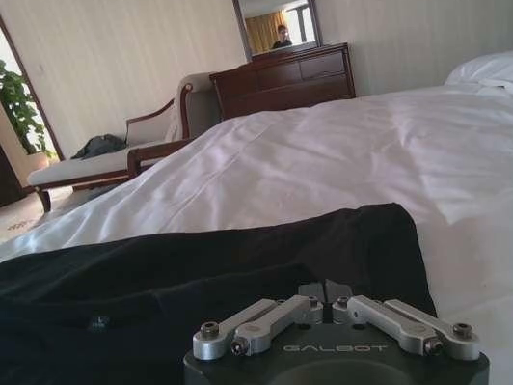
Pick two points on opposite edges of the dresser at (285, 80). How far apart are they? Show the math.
Physical size ≈ 112.4 cm
Edge pixels: (217, 92), (350, 70)
Size in the image = √((350 − 217)² + (92 − 70)²) = 135 px
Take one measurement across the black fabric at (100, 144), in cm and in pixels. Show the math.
Physical size ≈ 43.5 cm
Edge pixels: (78, 150), (122, 140)
Size in the image = √((122 − 78)² + (150 − 140)²) = 45 px
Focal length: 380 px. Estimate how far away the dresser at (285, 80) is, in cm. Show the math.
Depth = focal length × physical size ÷ size in the image = 380 × 112.4 ÷ 135 = 316.4 cm
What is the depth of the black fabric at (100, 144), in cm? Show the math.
Depth = focal length × physical size ÷ size in the image = 380 × 43.5 ÷ 45 = 367.3 cm
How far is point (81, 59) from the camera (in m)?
3.76
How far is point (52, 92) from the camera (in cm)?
392.9
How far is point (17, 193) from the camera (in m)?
4.47
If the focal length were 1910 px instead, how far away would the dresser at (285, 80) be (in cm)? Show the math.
Depth = focal length × physical size ÷ size in the image = 1910 × 112.4 ÷ 135 = 1590.3 cm
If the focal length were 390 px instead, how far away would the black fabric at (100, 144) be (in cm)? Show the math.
Depth = focal length × physical size ÷ size in the image = 390 × 43.5 ÷ 45 = 377.0 cm
